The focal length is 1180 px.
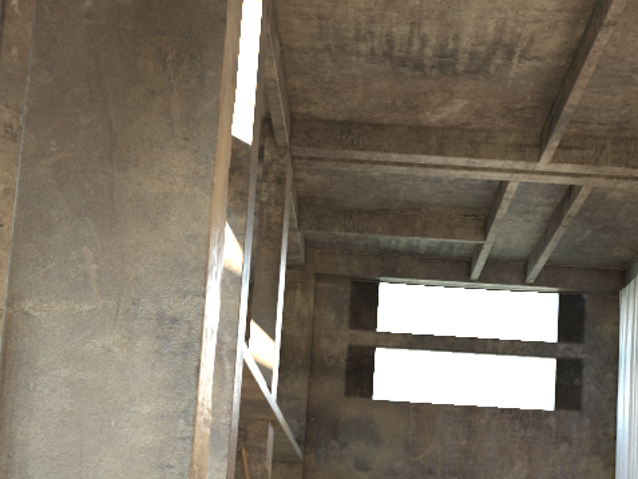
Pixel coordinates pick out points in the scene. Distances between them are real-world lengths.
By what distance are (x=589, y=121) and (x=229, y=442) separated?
10607 millimetres

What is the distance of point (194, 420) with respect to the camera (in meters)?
6.33

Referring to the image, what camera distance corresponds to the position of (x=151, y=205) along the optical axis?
666cm

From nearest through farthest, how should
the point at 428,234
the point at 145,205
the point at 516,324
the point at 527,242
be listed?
the point at 145,205
the point at 428,234
the point at 527,242
the point at 516,324

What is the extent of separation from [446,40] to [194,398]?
12818mm

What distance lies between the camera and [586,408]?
97.4 ft

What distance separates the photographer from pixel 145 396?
6374mm

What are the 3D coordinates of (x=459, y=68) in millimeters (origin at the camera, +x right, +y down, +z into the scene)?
(2251, -2686, 19246)

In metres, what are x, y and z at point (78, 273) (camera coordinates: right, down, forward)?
(-1.32, 0.19, 6.57)

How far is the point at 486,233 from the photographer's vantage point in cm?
2670

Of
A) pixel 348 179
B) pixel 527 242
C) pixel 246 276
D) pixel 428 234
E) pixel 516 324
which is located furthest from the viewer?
pixel 516 324

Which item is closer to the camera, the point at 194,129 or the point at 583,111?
the point at 194,129

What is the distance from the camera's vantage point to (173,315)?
6.49 metres

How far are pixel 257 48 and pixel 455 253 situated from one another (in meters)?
16.4

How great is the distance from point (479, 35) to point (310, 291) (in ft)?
43.9

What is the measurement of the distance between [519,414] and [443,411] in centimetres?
196

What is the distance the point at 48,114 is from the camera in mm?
6819

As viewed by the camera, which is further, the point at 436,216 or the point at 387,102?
the point at 436,216

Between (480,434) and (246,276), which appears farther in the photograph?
(480,434)

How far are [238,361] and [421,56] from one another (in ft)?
23.8

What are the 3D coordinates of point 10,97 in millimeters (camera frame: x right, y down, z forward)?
(-2039, -921, 8103)

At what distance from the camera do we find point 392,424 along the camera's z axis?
29.8 metres

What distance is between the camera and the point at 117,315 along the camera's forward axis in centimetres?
650
